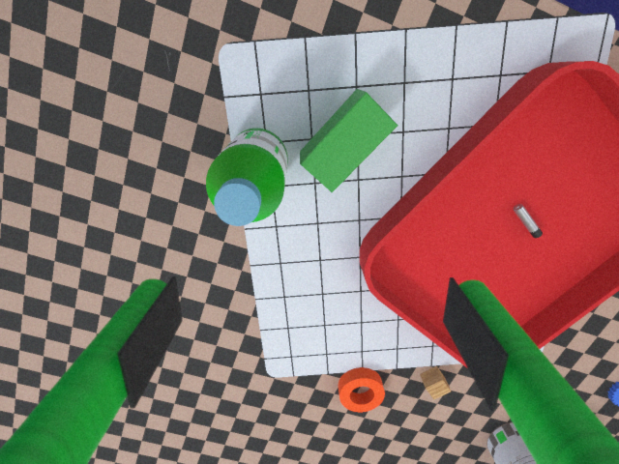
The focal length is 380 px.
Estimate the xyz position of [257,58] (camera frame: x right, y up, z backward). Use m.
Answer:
(-0.047, 0.158, -0.343)

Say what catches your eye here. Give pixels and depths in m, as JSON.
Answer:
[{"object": "battery", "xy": [527, 220], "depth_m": 0.400}, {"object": "cube", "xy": [435, 383], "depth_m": 0.475}, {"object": "tray", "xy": [482, 221], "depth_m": 0.411}, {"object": "block", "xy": [346, 139], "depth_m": 0.319}, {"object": "bottle", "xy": [248, 177], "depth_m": 0.261}]

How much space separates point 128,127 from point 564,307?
515 millimetres

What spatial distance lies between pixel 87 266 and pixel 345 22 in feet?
1.220

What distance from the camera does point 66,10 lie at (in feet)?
1.066

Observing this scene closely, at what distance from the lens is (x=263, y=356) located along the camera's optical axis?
0.481m

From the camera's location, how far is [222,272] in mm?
431

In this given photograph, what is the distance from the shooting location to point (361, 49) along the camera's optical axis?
1.124 ft

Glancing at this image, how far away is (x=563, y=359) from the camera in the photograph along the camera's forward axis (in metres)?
0.497

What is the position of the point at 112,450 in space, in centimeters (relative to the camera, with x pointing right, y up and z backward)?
(-28.4, -31.6, -54.3)

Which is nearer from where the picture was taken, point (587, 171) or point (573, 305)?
point (587, 171)

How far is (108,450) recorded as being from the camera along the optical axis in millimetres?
543

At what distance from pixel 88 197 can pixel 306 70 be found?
25.8 cm

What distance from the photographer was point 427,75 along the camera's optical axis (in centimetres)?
35.3

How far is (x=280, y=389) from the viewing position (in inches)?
19.86

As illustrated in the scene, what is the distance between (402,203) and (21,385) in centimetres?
53.4

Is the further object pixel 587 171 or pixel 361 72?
pixel 587 171

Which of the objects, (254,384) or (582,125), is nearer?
(582,125)
